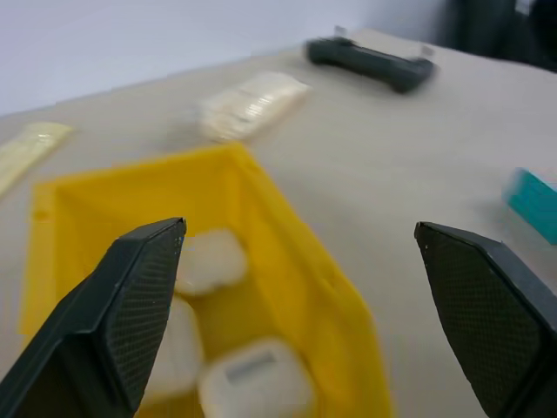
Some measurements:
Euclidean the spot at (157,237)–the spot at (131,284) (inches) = 0.7
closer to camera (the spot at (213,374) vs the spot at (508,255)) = spot at (508,255)
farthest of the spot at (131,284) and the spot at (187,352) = spot at (187,352)
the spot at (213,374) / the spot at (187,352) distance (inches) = 1.0
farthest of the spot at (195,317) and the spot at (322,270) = spot at (195,317)
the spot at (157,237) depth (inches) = 3.1
